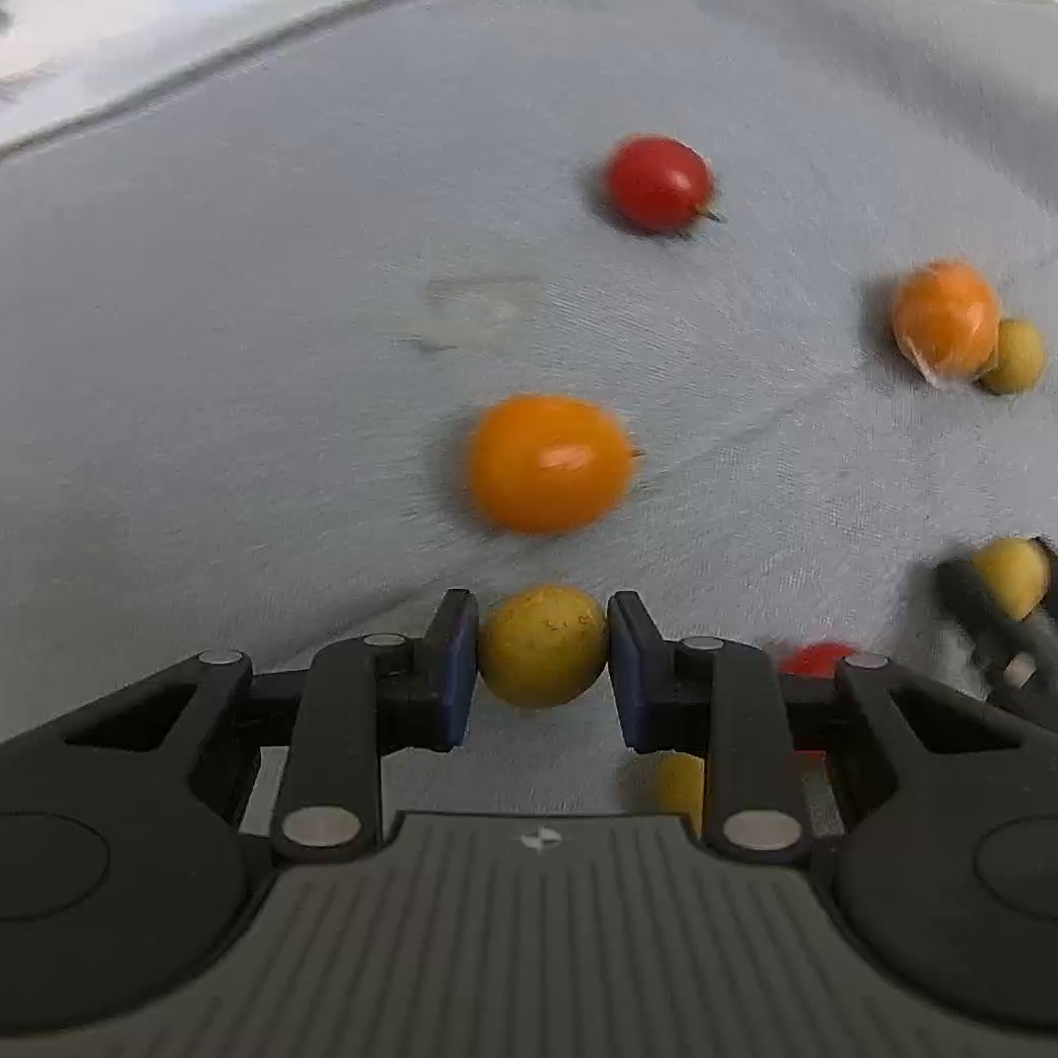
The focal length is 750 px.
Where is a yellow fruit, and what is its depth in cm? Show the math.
Location: (543, 647)
Endpoints: (524, 591), (562, 703)
Apparent span = sqrt((562 - 524)**2 + (703 - 591)**2) = 118 px
Real span ~ 2.2 cm
Distance from the camera = focal length * real span / apparent span = 750 * 2.2 / 118 = 14.0 cm
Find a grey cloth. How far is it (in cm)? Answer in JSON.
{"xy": [155, 396], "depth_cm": 19.1}
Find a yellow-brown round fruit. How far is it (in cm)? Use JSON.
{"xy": [1019, 369], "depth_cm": 21.8}
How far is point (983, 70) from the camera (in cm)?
25.9
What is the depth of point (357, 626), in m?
0.175
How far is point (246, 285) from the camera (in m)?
0.207
